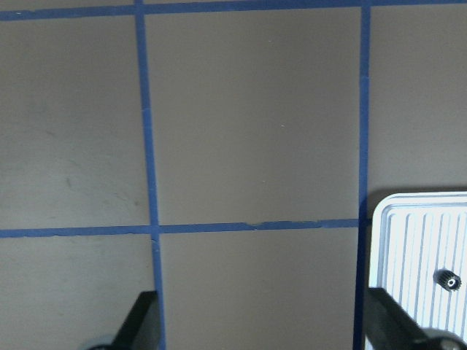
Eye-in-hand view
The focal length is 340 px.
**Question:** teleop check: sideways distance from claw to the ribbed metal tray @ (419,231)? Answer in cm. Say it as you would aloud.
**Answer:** right by twenty centimetres

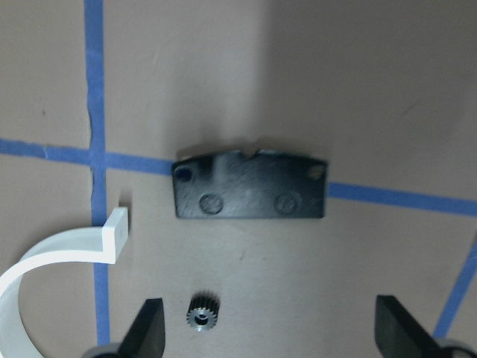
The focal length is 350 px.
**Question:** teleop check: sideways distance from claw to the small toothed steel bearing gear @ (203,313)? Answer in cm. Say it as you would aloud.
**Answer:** left by four centimetres

